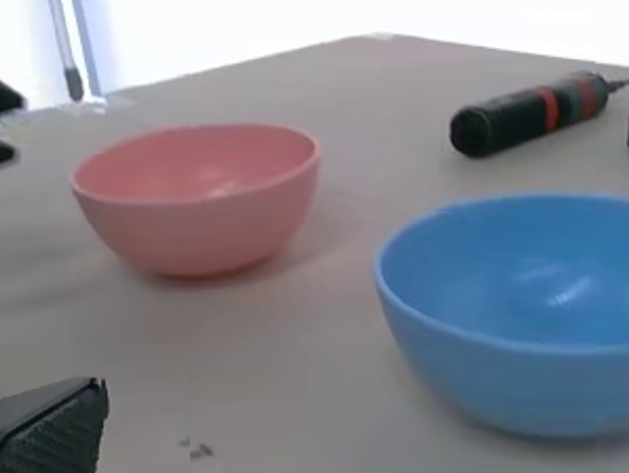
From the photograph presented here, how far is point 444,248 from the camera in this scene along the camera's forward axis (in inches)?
13.06

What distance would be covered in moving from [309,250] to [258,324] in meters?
0.078

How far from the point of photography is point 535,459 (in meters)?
0.271

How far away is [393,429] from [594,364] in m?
0.081

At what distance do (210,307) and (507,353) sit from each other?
18.4 centimetres

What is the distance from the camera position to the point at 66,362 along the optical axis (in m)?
0.355

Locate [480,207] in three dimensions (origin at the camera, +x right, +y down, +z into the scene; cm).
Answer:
(6.7, -1.1, 34.2)

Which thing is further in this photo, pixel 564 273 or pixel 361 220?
pixel 361 220

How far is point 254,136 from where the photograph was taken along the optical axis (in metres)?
0.490

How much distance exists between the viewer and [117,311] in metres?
0.397

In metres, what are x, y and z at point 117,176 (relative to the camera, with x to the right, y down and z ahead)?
(-0.107, -0.032, 0.454)

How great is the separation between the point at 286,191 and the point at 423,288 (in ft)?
0.347

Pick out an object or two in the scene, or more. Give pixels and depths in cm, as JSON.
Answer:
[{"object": "blue bowl", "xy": [566, 307], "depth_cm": 34.0}]

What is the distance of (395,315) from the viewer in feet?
0.890

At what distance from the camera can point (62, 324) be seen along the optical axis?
0.389 meters

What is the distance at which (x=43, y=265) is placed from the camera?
1.482ft
